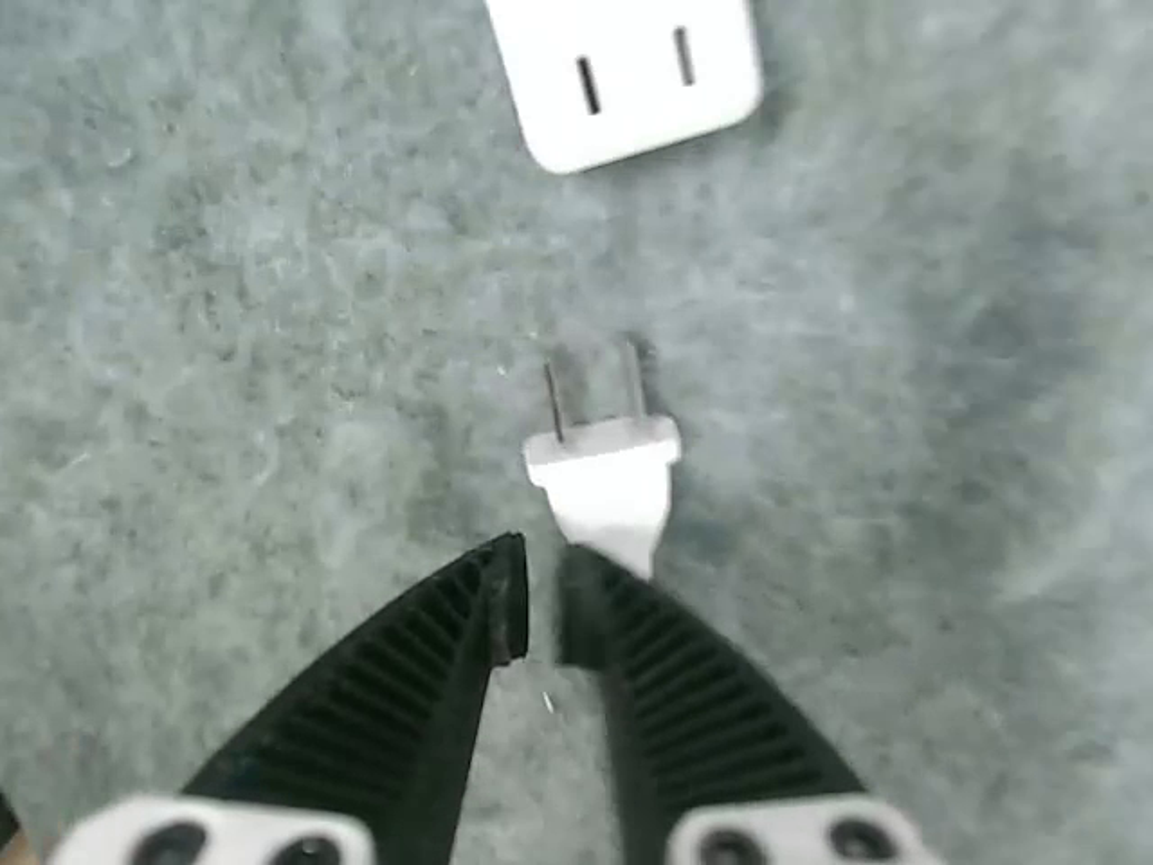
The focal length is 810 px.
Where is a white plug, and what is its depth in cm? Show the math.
Pixel: (604, 465)
Edges: (537, 433), (671, 469)
Size in the image = √((671 − 537)² + (469 − 433)²) = 139 px
Real size ≈ 2.3 cm
Distance from the camera = focal length × real size / size in the image = 810 × 2.3 / 139 = 13.4 cm
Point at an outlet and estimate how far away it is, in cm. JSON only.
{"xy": [622, 74], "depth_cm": 9.9}
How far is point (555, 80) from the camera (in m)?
0.10
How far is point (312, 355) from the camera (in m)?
0.13
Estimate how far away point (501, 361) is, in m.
0.13
